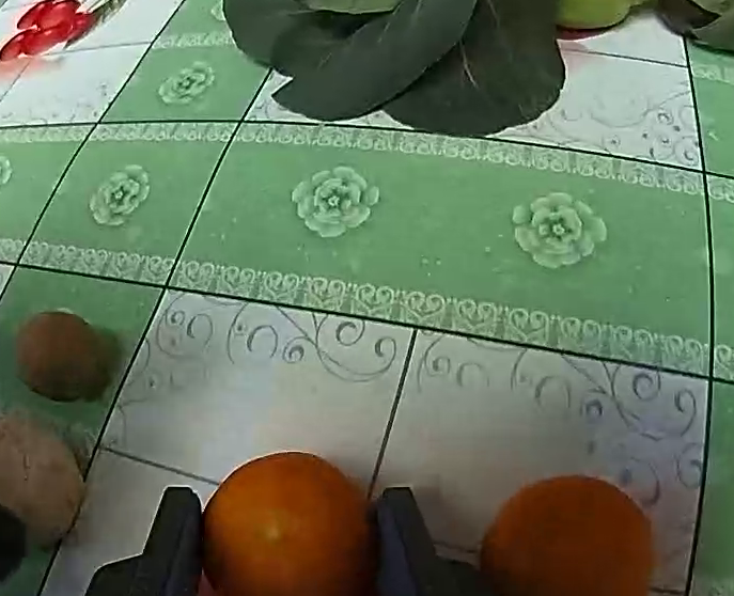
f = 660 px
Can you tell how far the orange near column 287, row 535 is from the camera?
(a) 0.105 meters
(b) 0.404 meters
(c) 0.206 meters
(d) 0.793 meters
(a)
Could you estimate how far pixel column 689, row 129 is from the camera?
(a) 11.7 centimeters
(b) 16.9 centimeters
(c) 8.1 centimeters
(b)
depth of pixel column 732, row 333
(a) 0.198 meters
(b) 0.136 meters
(b)
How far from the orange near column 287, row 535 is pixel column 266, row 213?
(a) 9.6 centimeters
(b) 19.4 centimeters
(a)
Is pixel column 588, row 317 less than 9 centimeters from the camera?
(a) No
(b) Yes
(a)
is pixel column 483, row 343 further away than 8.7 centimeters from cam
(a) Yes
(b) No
(a)
